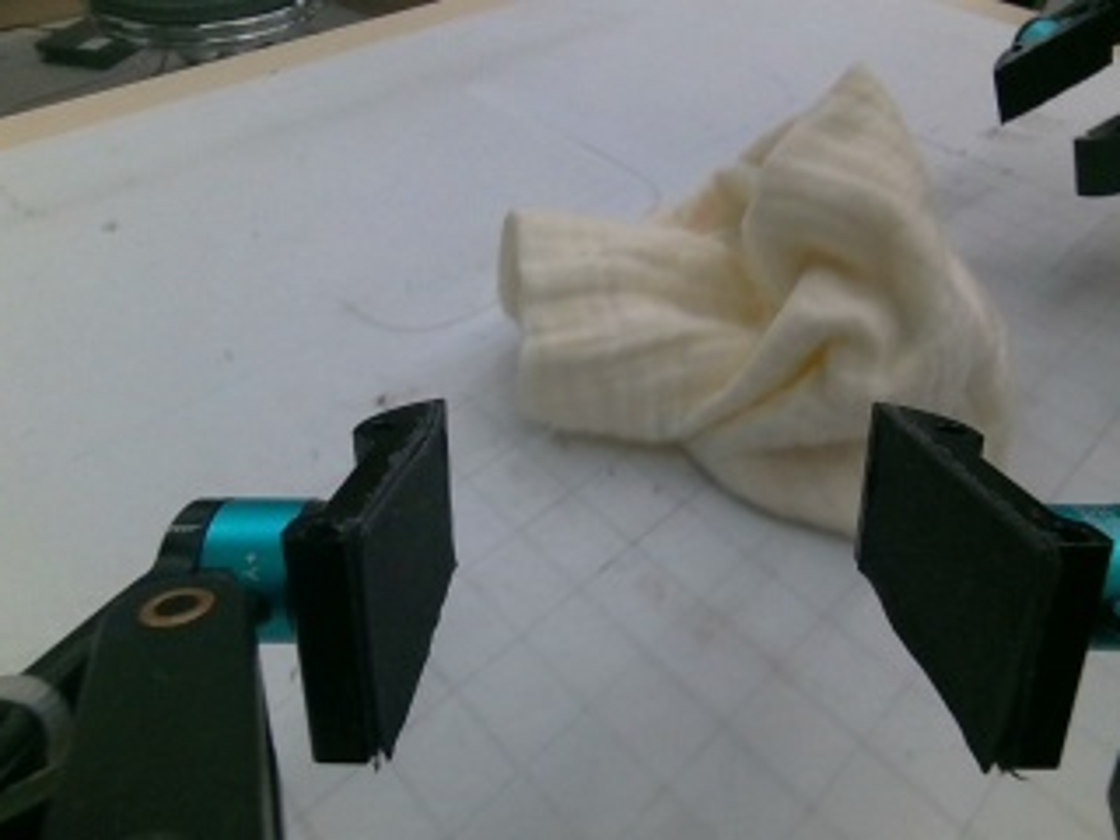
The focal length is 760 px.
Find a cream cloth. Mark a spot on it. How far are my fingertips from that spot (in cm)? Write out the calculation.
Where the fingertips would meet: pixel (649, 470), depth ≈ 11.4 cm
Cream cloth: pixel (726, 323), depth ≈ 22.3 cm
Ahead = object depth - fingertip depth = 22.3 - 11.4 = 10.9 cm
Right of the fingertips ≈ 3.2 cm
Down from the fingertips ≈ -3.6 cm
Straight-line distance = √(ahead² + right² + down²) = √(10.9² + 3.2² + (-3.6)²) = 11.9 cm
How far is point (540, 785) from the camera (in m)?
0.161
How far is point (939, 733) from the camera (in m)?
0.171
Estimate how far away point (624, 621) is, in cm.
18.8
